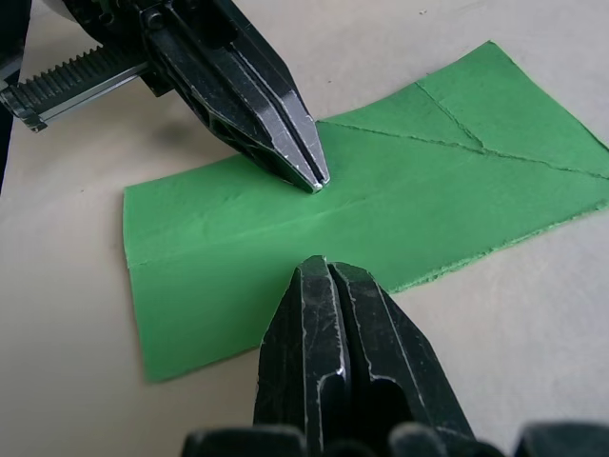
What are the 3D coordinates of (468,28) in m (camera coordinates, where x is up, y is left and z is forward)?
(0.082, -0.068, 0.153)

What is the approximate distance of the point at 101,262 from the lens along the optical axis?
0.409 ft

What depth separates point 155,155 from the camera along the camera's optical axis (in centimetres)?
14.7

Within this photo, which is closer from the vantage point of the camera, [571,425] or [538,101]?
[571,425]

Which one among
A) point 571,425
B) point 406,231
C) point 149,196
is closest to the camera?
point 571,425

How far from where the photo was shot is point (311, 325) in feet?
0.22

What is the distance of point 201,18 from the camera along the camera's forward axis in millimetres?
118

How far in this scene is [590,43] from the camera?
133mm

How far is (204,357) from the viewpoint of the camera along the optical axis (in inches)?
3.92

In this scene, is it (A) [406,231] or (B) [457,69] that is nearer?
(A) [406,231]

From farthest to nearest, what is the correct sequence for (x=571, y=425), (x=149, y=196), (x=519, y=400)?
(x=149, y=196) > (x=519, y=400) > (x=571, y=425)

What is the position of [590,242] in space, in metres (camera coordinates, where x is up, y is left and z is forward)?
(-0.004, -0.077, 0.099)

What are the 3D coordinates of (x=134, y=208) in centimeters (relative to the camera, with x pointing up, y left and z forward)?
(0.6, 6.1, 13.3)

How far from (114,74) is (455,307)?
13.2 centimetres

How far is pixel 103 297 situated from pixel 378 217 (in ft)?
0.29

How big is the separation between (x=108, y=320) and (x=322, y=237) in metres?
0.07

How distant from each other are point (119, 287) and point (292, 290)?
0.07 meters

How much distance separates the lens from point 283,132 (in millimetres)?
113

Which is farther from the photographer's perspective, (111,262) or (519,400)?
(111,262)

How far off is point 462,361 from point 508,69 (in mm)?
106

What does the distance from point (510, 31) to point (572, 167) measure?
0.07 m

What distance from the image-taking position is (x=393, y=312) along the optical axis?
0.235 ft

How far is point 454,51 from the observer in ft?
0.48
